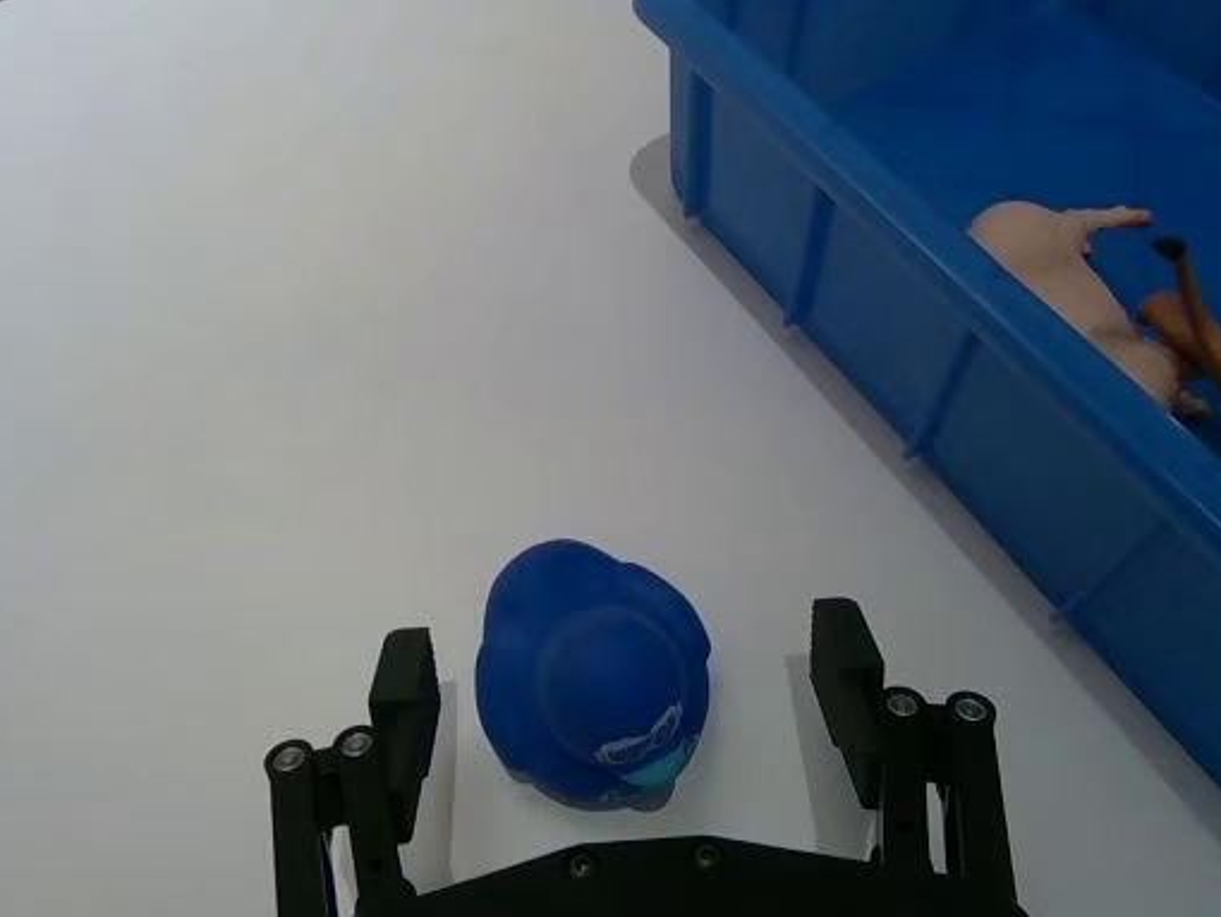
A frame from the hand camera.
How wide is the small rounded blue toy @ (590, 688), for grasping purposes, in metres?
I'd put it at 0.044 m.
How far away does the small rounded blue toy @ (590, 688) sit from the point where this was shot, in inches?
Around 6.3 in.
